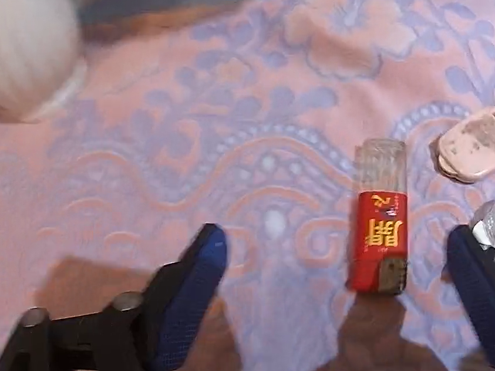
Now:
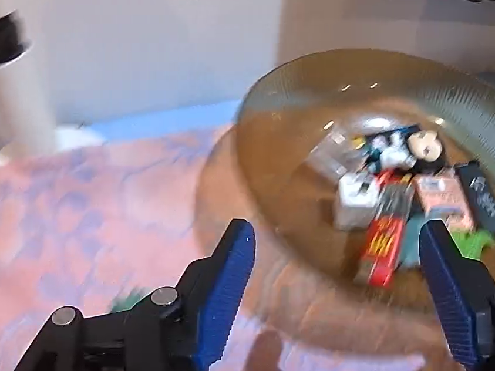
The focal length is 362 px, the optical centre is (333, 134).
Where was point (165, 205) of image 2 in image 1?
out of view
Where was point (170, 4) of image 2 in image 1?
out of view
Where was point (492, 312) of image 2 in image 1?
on the gripper
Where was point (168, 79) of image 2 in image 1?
out of view
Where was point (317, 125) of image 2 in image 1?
out of view
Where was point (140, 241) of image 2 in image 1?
out of view
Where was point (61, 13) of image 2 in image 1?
out of view
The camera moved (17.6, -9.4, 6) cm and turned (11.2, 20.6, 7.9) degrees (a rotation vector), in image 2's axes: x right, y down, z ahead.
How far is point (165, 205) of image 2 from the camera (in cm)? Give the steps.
Match in image 1: out of view, so can't triangulate
Depth by eye ~ 24.1 cm
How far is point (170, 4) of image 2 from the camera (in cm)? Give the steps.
Match in image 1: out of view, so can't triangulate
Depth by eye ~ 28.9 cm
